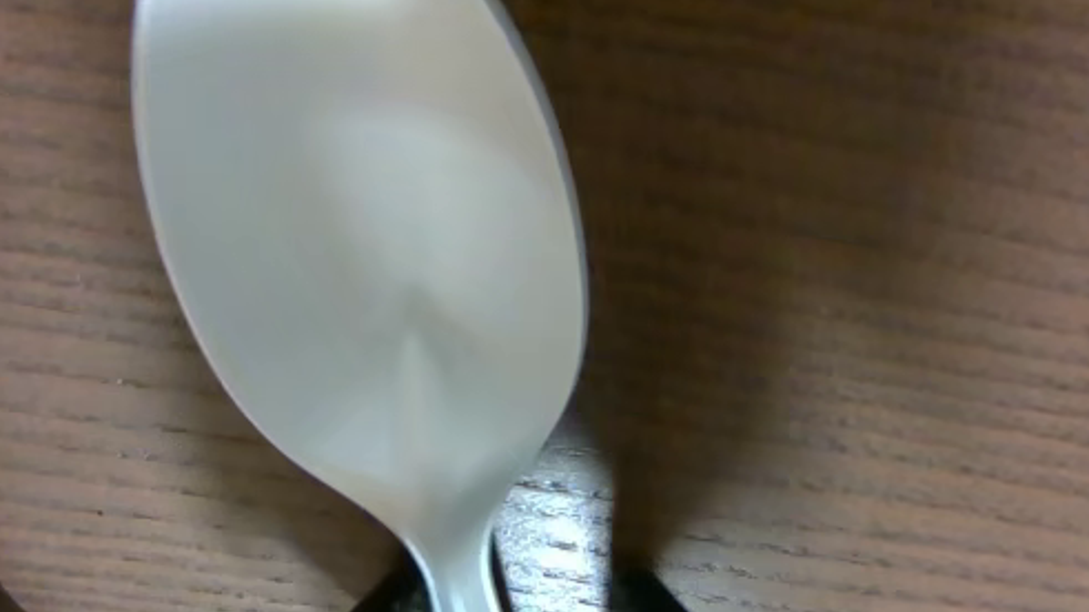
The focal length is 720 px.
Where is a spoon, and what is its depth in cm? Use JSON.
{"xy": [355, 174], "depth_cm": 6.8}
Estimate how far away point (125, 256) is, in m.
0.076
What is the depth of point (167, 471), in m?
0.086
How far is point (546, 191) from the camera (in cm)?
7.0
